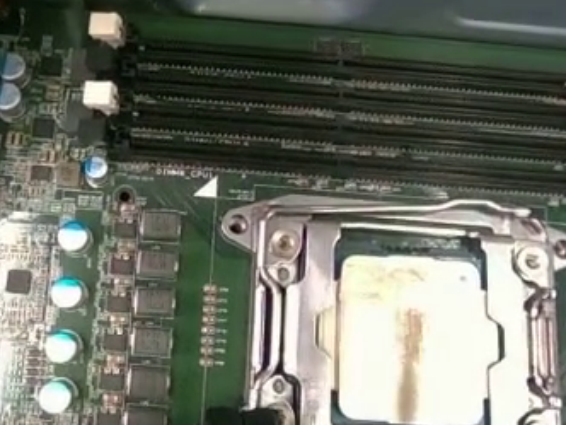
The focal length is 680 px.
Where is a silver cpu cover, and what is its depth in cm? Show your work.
Location: (403, 320)
Endpoints: (251, 343), (556, 343)
Size in the image = 556 - 251 = 305 px
True size ≈ 8.3 cm
Distance from the camera = focal length * true size / size in the image = 680 * 8.3 / 305 = 18.5 cm
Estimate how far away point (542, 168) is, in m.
0.196
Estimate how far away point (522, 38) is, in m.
0.205
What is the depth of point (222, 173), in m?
0.193
